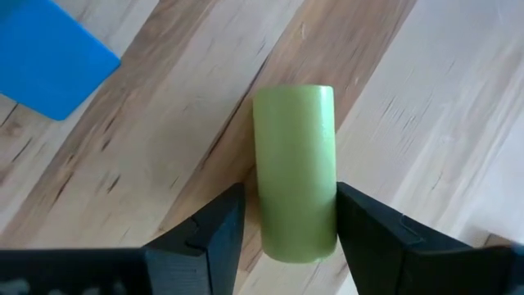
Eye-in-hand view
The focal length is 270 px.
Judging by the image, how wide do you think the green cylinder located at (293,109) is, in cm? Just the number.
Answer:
2.8
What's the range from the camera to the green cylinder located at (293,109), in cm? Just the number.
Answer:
8.7
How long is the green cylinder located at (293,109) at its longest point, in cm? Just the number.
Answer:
6.1
